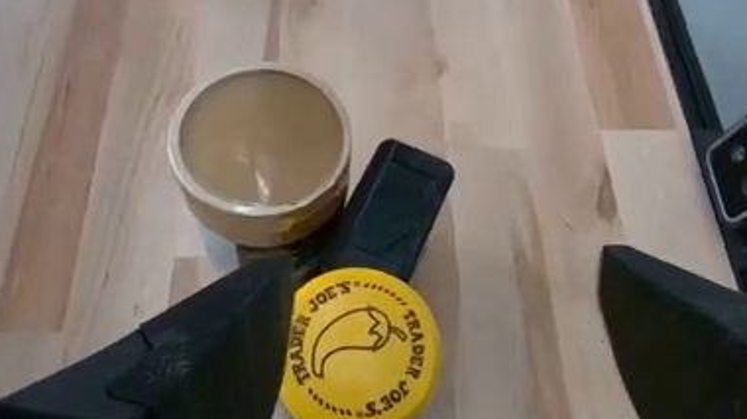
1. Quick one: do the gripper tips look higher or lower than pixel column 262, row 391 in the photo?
higher
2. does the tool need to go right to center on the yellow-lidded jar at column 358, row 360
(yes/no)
no
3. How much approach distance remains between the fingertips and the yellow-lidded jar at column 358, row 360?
roughly 50 millimetres
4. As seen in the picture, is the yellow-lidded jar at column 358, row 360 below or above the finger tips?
below
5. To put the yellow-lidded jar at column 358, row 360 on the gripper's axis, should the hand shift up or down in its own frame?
down
